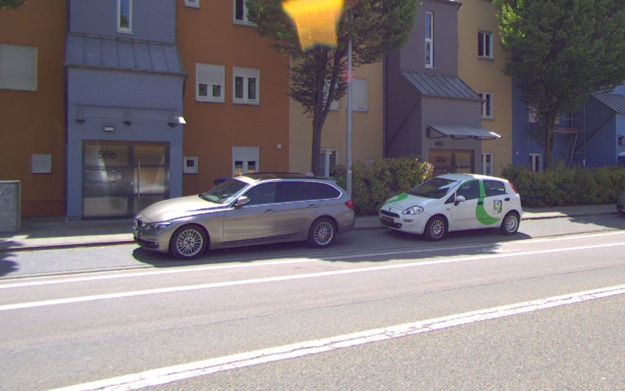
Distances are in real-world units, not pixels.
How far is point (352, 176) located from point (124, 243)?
705cm

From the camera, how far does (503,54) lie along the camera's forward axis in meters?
21.2

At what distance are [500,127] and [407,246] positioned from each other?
48.7ft

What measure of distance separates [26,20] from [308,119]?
8.65m

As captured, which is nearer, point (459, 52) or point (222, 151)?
point (222, 151)

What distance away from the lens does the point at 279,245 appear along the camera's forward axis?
1079 centimetres

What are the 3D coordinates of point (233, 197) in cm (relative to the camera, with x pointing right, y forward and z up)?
(-148, 996, -2)

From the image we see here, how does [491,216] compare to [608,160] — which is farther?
[608,160]

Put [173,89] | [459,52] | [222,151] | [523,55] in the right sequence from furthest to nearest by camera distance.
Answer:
[459,52] > [523,55] > [222,151] > [173,89]

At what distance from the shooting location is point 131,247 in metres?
10.4

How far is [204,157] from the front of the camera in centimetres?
1781

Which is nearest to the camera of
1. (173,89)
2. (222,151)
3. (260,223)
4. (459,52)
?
(260,223)

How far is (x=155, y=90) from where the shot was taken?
14.6 meters

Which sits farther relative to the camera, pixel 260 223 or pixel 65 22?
pixel 65 22

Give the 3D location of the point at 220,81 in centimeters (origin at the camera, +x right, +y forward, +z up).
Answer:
(-315, 1791, 381)

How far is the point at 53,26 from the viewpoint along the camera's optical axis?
51.9ft

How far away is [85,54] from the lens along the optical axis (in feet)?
46.5

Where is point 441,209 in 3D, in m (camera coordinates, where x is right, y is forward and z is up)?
(3.11, 12.06, -0.32)

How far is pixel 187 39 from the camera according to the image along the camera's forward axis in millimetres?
17349

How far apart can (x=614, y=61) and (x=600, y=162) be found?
413cm

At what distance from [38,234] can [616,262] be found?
1104cm

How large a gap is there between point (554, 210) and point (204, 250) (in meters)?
11.9

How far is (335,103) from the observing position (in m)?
19.7
